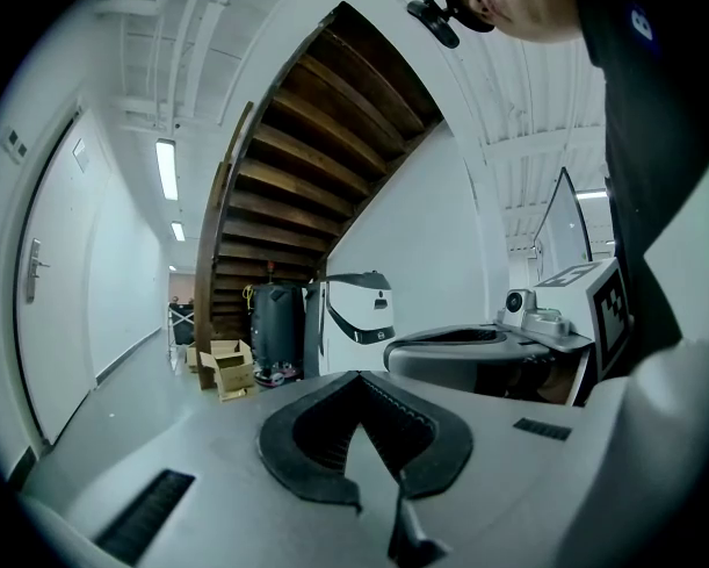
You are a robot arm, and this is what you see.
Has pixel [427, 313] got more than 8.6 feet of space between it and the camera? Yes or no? No.
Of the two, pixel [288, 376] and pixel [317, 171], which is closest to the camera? Pixel [317, 171].
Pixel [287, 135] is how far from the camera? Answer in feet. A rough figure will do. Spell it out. Three feet.
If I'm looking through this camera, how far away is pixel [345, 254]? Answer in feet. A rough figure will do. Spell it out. Seven feet.
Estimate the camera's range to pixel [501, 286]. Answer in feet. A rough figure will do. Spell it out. Five feet.
